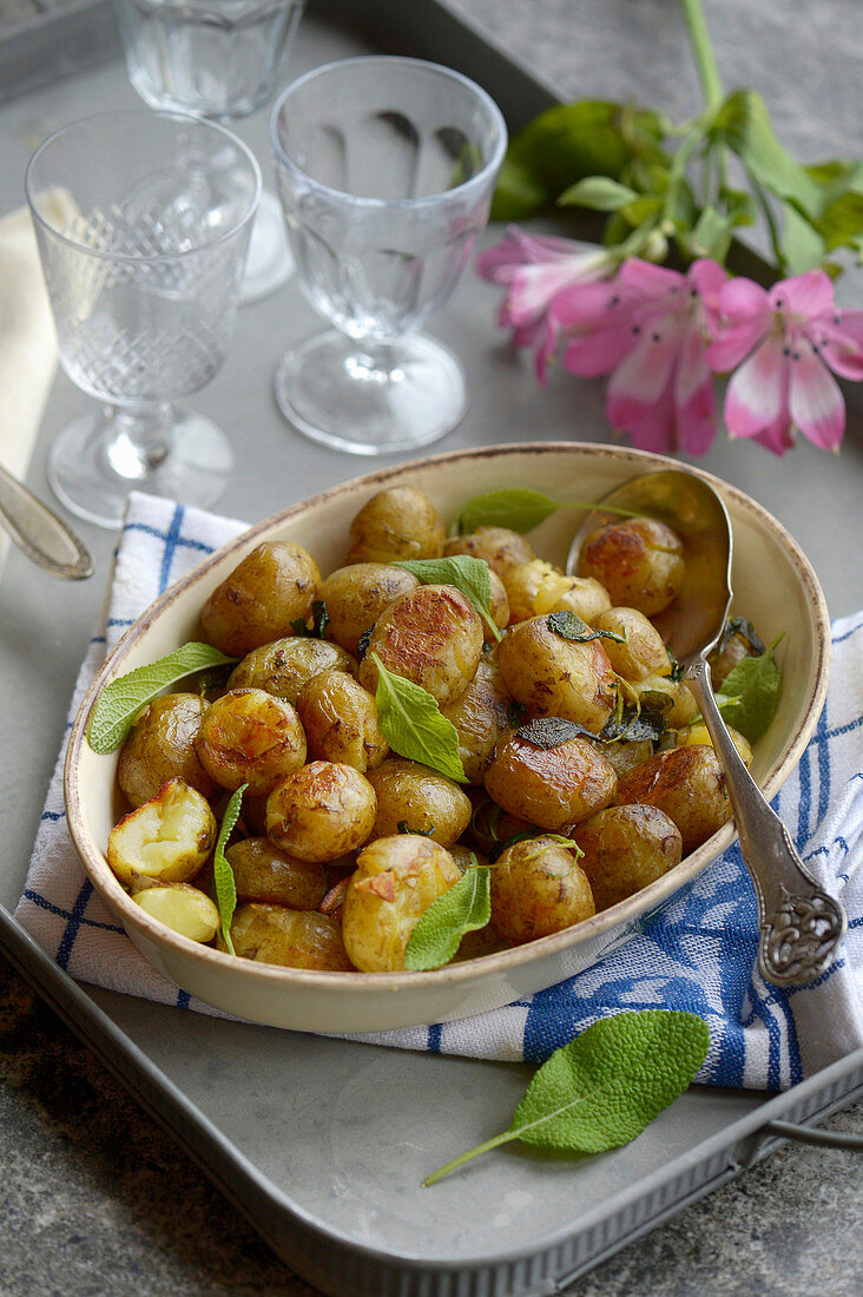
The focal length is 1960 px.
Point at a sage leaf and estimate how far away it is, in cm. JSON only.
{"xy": [605, 1085], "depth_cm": 55.4}
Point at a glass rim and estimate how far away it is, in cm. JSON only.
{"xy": [392, 203], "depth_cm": 71.8}
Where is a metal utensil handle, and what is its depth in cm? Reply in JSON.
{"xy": [773, 867], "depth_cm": 55.6}
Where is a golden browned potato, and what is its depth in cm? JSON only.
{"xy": [392, 897], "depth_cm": 53.2}
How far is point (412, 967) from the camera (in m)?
0.526
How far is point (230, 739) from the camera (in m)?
0.560
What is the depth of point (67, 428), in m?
0.784
